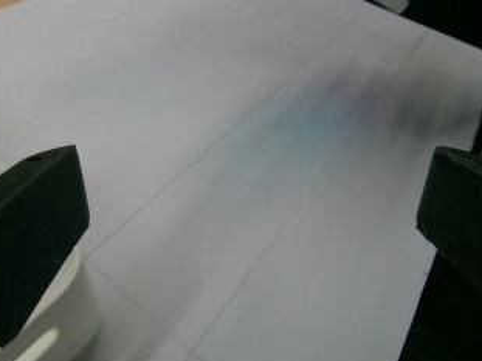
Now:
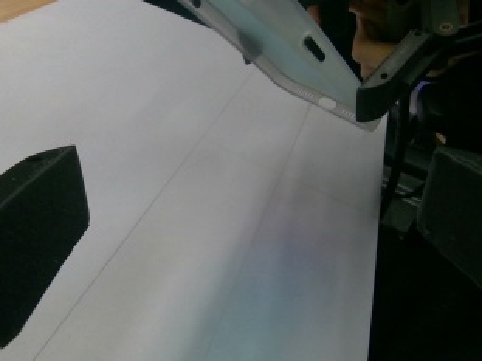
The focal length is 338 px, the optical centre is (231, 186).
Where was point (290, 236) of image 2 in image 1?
[372, 159]
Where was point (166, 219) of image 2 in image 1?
[261, 125]
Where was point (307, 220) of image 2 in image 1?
[390, 150]
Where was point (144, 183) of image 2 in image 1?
[246, 96]
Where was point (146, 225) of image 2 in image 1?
[244, 127]
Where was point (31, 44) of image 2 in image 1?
out of view
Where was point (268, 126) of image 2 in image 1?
[364, 68]
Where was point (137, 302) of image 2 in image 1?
[232, 179]
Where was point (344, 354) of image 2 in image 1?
[409, 257]
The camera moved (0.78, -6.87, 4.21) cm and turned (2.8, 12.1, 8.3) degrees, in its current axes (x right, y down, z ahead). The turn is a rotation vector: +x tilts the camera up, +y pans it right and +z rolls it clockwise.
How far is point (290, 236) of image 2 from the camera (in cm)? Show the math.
Match in image 1: (372, 159)
Lens distortion: small
Corrected for the turn = (372, 159) rotated by (-2.8, -12.1, -8.3) degrees = (290, 163)
Disparity in y = 163 - 236 = -73 px
Pixels from centre = 163 - 186 = -23 px
Depth = (focal length * move down - pixels from centre * move ahead) / disparity = (338 * (-6.87) - (-23) * 4.21) / (-73) = (-2322.06 - (-96.83)) / (-73) = -2225.23 / (-73) = 30.5 cm
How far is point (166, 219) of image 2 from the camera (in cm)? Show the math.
Match in image 1: (261, 125)
Lens distortion: small
Corrected for the turn = (261, 125) rotated by (-2.8, -12.1, -8.3) degrees = (182, 143)
Disparity in y = 143 - 219 = -76 px
Pixels from centre = 143 - 186 = -43 px
Depth = (focal length * move down - pixels from centre * move ahead) / disparity = (338 * (-6.87) - (-43) * 4.21) / (-76) = (-2322.06 - (-181.03)) / (-76) = -2141.03 / (-76) = 28.2 cm
